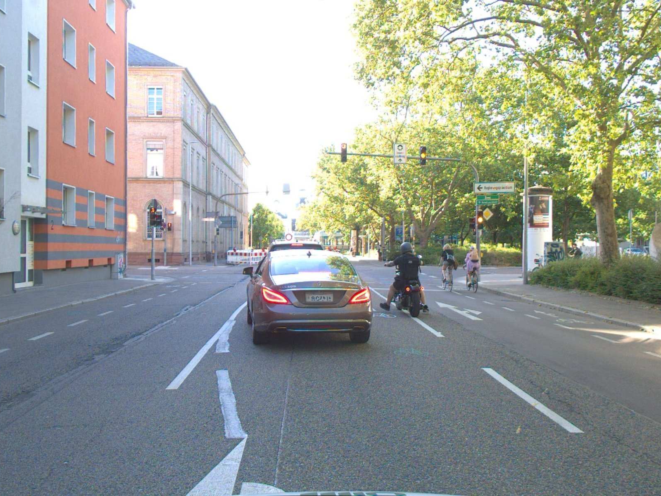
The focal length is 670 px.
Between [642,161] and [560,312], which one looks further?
[642,161]

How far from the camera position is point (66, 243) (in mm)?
23366

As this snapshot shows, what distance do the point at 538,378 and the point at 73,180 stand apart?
2024 cm

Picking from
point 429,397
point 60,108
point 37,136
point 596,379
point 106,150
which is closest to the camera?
point 429,397

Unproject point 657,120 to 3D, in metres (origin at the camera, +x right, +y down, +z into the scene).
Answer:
(10.32, -3.84, 21.26)

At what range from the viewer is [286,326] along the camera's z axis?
957 centimetres

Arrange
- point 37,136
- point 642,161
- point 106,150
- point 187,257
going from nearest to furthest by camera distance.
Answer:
1. point 37,136
2. point 642,161
3. point 106,150
4. point 187,257

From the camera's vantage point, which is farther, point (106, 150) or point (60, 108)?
point (106, 150)

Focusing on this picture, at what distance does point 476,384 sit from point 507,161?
1879 inches

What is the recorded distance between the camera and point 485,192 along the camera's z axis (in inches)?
1211

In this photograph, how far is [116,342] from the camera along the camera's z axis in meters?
10.9

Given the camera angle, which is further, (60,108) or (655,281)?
(60,108)

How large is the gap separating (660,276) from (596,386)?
1063 cm

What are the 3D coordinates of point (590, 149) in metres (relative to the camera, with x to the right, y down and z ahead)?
(7.41, -2.69, 19.16)

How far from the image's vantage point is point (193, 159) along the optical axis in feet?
175

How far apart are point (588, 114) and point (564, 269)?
5522 millimetres

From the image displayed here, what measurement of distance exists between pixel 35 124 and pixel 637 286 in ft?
60.0

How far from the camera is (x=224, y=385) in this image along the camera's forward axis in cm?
732

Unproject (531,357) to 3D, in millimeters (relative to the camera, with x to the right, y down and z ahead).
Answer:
(2857, 1488, 9571)

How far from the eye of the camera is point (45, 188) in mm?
21531

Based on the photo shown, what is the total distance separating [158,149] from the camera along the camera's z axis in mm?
48016

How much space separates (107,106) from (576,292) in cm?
1982

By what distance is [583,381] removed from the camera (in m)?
7.96
